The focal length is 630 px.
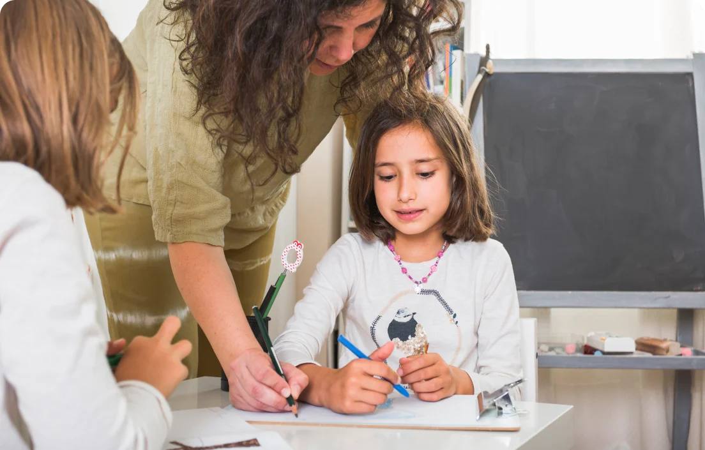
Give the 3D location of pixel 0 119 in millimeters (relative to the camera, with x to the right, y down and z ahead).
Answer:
(-229, -69, 408)

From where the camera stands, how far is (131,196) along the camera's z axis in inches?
40.5

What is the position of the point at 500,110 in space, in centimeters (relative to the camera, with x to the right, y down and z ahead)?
(42, -33, 178)

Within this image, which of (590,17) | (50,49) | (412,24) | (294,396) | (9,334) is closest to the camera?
(9,334)

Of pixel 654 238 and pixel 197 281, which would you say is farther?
pixel 654 238

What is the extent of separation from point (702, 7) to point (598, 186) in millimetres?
720

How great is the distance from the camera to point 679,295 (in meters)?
1.61

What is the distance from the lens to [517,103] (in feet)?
5.84

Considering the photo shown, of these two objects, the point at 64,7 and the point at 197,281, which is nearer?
the point at 64,7

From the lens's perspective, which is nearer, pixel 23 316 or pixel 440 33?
pixel 23 316

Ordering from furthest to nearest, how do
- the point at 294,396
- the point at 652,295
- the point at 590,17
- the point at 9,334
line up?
the point at 590,17 > the point at 652,295 > the point at 294,396 > the point at 9,334

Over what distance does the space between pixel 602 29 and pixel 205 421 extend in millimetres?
1880

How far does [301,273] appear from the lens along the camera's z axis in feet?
7.36

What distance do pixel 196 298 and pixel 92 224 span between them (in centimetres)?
38

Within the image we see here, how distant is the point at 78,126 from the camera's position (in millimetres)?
431

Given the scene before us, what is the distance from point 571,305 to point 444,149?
763 mm

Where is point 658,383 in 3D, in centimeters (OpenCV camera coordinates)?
(95, 49, 194)

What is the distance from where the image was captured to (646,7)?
198cm

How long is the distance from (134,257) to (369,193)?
16.7 inches

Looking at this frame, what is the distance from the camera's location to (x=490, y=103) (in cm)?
179

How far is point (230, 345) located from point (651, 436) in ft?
5.51

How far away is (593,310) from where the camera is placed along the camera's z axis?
1973 millimetres

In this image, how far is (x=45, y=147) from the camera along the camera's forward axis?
417mm
